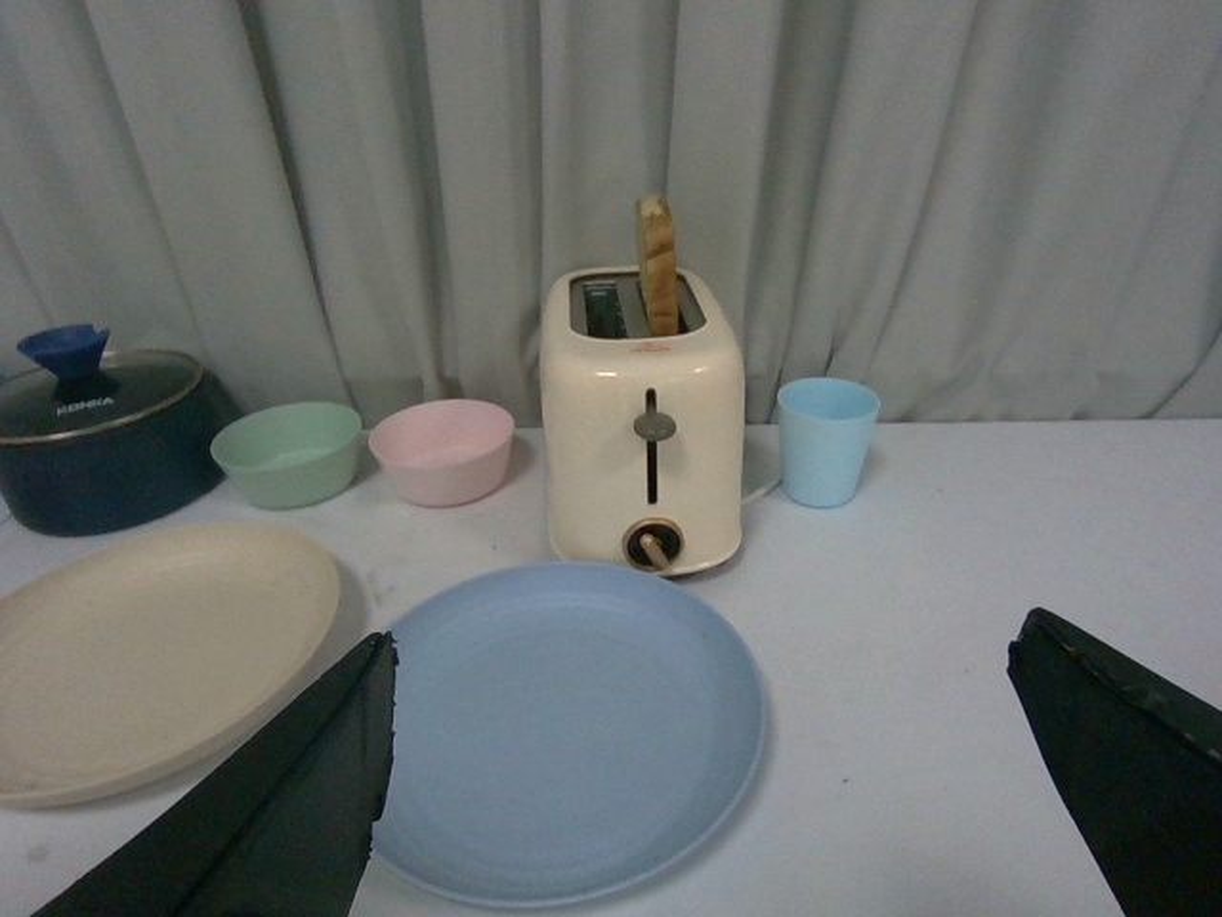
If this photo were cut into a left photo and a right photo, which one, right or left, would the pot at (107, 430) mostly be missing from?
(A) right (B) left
A
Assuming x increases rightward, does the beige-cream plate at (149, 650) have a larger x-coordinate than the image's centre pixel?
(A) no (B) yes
A
